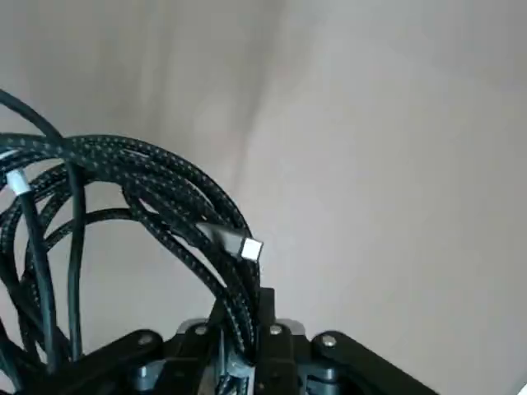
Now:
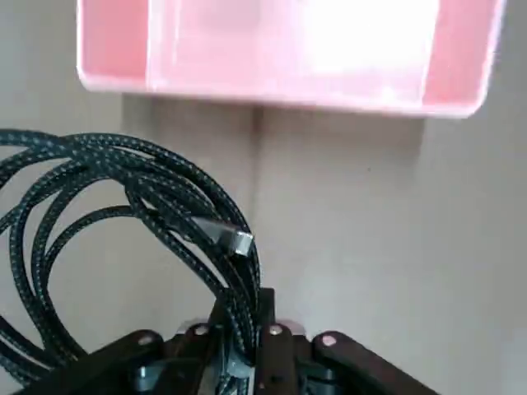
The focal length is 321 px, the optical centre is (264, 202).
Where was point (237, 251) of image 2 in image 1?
moved
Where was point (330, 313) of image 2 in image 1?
[435, 110]
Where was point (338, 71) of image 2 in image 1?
out of view
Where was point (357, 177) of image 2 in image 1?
out of view
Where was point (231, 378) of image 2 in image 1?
moved
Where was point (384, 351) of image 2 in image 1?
[474, 168]
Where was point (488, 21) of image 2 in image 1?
out of view
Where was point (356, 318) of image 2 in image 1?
[461, 122]
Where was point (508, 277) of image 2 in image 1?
out of view
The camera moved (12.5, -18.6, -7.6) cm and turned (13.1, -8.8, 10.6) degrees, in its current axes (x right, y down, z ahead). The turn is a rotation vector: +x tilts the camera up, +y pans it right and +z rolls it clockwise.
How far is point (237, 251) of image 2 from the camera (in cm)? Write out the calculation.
Same point in image 1: it moved, so can't triangulate
Depth by eye: about 12.5 cm
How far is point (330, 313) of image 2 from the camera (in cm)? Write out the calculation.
Same point in image 1: (435, 110)
Lens distortion: small
Corrected for the turn = (435, 110) rotated by (-13.1, 8.8, -10.6) degrees = (478, 145)
Shift in y = 145 - 313 = -168 px
Pixels from centre = 145 - 202 = -57 px
Depth = (focal length * move down - pixels from centre * move ahead) / shift = (321 * (-18.6) - (-57) * (-7.6)) / (-168) = (-5970.6 - 433.2) / (-168) = -6403.8 / (-168) = 38.1 cm
